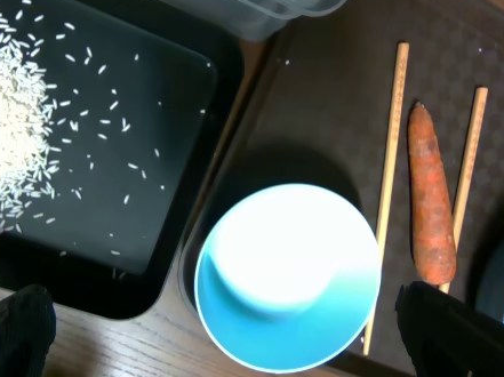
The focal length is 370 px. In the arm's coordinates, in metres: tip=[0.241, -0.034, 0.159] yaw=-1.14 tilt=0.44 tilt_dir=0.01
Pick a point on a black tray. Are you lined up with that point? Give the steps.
Black tray: at (186, 72)
Spot straight below the gripper: (176, 208)
Error right in the image ≈ 0.006 m
Error up in the image ≈ 0.093 m
Image right, in the arm's axes = (cos(yaw), sin(yaw)) = (cos(-1.14), sin(-1.14)) = (0.418, -0.909)
Image up, in the arm's axes = (-sin(yaw), cos(yaw)) = (0.909, 0.418)
Move = error right × image right + error up × image up = 0.006 × (0.418, -0.909) + 0.093 × (0.909, 0.418) = (0.087, 0.033) m
Target = tip + move = (0.241, -0.034) + (0.087, 0.033) = (0.328, -0.001) m
Distance to move = √(0.087² + 0.033²) = 0.093 m
Lined up (within 0.02 m)? 0.093 ≥ 0.02, so no
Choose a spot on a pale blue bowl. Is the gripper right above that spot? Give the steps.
Pale blue bowl: at (274, 343)
Spot straight below the gripper: (176, 208)
Error right in the image ≈ 0.062 m
Error up in the image ≈ -0.087 m
Image right, in the arm's axes = (cos(yaw), sin(yaw)) = (cos(-1.14), sin(-1.14)) = (0.418, -0.909)
Image up, in the arm's axes = (-sin(yaw), cos(yaw)) = (0.909, 0.418)
Move = error right × image right + error up × image up = 0.062 × (0.418, -0.909) + (-0.087) × (0.909, 0.418) = (-0.053, -0.093) m
Target = tip + move = (0.241, -0.034) + (-0.053, -0.093) = (0.188, -0.127) m
Distance to move = √((-0.053)² + (-0.093)²) = 0.107 m
Lined up (within 0.02 m)? 0.107 ≥ 0.02, so no
